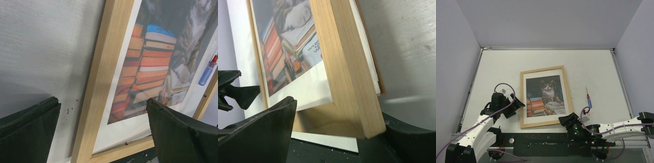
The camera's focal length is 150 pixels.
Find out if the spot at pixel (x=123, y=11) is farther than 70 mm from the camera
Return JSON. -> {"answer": true}
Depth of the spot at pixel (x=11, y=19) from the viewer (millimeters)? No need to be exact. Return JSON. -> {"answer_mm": 102}
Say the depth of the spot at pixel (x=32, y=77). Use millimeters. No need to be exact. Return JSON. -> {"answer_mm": 128}
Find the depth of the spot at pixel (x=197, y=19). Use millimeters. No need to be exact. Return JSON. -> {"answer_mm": 272}
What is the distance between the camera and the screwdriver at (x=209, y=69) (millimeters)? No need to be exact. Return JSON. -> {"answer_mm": 472}
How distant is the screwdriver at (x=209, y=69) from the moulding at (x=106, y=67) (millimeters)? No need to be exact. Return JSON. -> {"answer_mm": 450}
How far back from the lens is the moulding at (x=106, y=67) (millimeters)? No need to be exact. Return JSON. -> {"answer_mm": 162}
